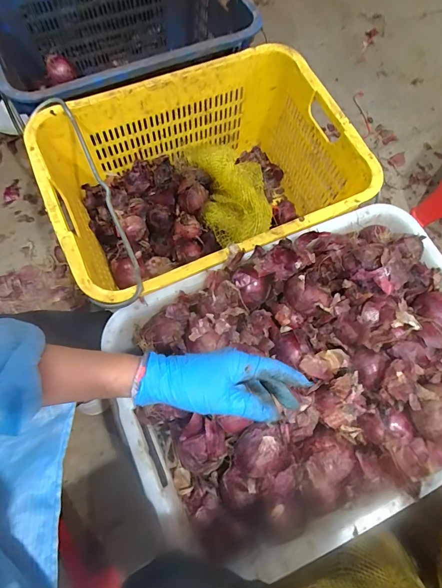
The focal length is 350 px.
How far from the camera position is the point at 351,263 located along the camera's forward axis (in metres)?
0.491

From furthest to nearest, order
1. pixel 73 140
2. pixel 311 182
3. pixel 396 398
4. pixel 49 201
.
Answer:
pixel 311 182 → pixel 73 140 → pixel 49 201 → pixel 396 398

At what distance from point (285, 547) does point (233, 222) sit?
616 mm

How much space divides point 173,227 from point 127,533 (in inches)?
26.17

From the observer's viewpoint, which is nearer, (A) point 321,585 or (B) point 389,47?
(A) point 321,585

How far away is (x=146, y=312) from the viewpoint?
22.56 inches

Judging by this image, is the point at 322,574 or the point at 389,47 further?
the point at 389,47

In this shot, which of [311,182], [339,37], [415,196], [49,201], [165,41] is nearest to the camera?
[49,201]

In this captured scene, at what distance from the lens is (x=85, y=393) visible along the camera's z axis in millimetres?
332

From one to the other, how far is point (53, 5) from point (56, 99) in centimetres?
28.4

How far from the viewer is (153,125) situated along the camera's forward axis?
2.532 feet

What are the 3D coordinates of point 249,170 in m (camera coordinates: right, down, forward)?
(0.071, -0.310, 0.876)

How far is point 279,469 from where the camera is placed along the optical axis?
49.5 centimetres

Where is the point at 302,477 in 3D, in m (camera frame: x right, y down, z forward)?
(0.121, 0.273, 0.517)

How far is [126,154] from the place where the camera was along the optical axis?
0.811 m

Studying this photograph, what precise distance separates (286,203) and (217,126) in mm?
261

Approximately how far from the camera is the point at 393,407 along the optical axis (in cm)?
49.1

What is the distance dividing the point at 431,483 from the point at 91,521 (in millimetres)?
642

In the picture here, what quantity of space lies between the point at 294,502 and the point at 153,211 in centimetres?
64.3

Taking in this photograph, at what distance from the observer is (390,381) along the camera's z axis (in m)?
0.489

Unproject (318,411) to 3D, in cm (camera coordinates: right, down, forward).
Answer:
(14.5, 17.5, 51.7)

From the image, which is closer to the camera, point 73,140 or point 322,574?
point 322,574

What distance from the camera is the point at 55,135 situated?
0.694m
